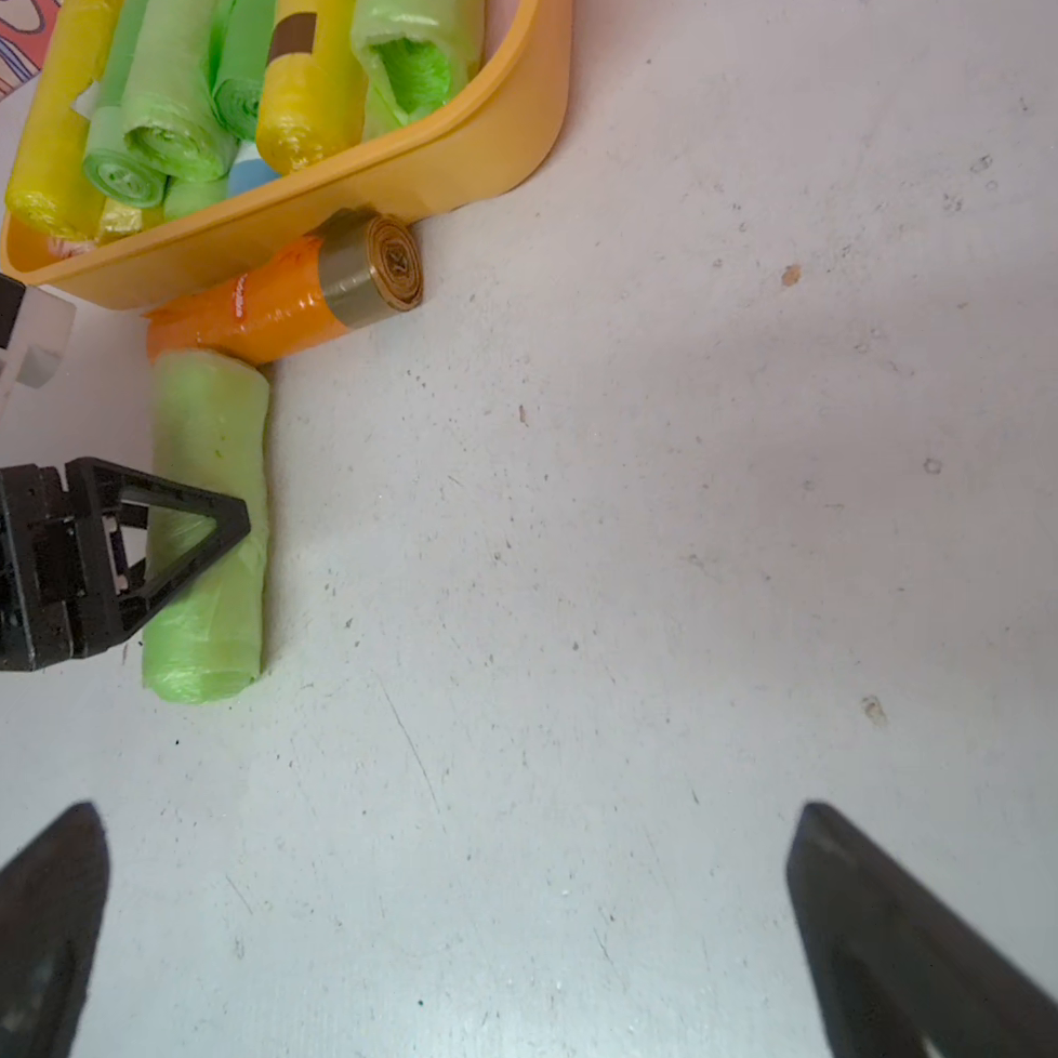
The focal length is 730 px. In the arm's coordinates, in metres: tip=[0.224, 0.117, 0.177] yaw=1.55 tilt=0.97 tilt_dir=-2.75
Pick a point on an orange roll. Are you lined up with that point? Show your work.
Orange roll: pixel (274, 305)
Where the gripper would land if lowered straight down: (715, 797)
Error right in the picture ≈ -0.169 m
Error up in the picture ≈ 0.194 m
Picture right, in the arm's axes = (cos(yaw), sin(yaw)) = (cos(1.55), sin(1.55)) = (0.021, 1.000)
Picture up, in the arm's axes = (-sin(yaw), cos(yaw)) = (-1.000, 0.021)
Move = error right · picture right + error up · picture up = -0.169 · (0.021, 1.000) + 0.194 · (-1.000, 0.021) = (-0.198, -0.165) m
New position = tip + move = (0.224, 0.117) + (-0.198, -0.165) = (0.026, -0.048) m
Distance to move = √((-0.198)² + (-0.165)²) = 0.258 m
Lined up (within 0.02 m)? 0.258 ≥ 0.02, so no
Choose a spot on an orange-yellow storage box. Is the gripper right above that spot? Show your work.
Orange-yellow storage box: pixel (455, 154)
Where the gripper would land if lowered straight down: (715, 797)
Error right in the picture ≈ -0.063 m
Error up in the picture ≈ 0.221 m
Picture right, in the arm's axes = (cos(yaw), sin(yaw)) = (cos(1.55), sin(1.55)) = (0.021, 1.000)
Picture up, in the arm's axes = (-sin(yaw), cos(yaw)) = (-1.000, 0.021)
Move = error right · picture right + error up · picture up = -0.063 · (0.021, 1.000) + 0.221 · (-1.000, 0.021) = (-0.222, -0.058) m
New position = tip + move = (0.224, 0.117) + (-0.222, -0.058) = (0.002, 0.059) m
Distance to move = √((-0.222)² + (-0.058)²) = 0.229 m
Lined up (within 0.02 m)? 0.229 ≥ 0.02, so no
